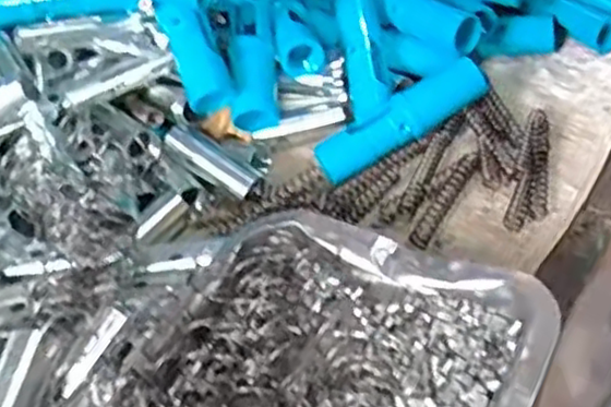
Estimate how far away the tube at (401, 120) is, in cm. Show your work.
Opposite edges: (319, 168), (484, 73)
Physical size: about 12.4 cm
Size in pixels = sqrt((484 - 319)^2 + (168 - 73)^2) = 190 px
Focal length: about 760 px
Distance from the camera = focal length * physical size / size in pixels = 760 * 12.4 / 190 = 49.6 cm
